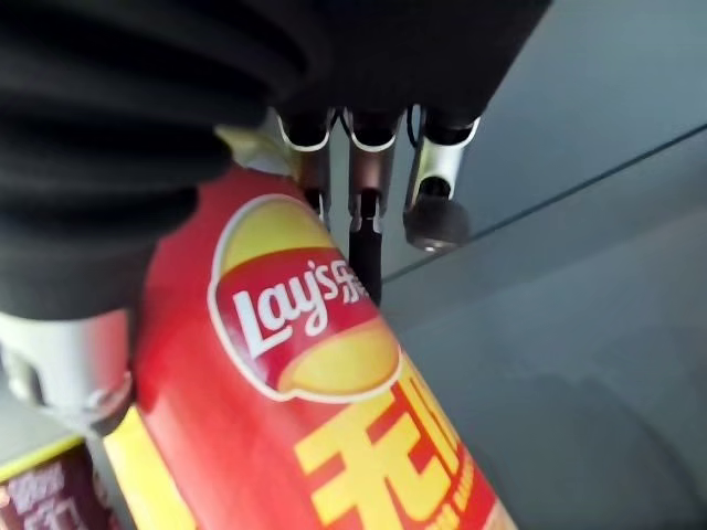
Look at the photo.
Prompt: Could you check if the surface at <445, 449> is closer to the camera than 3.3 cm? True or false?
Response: False

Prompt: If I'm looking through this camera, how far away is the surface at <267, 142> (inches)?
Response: 4.0 in

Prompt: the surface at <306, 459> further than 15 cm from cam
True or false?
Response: False

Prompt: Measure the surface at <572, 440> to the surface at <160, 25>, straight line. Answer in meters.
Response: 0.297 m

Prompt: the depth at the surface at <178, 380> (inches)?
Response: 2.9 in

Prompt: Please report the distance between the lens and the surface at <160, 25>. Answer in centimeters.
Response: 3.8 cm

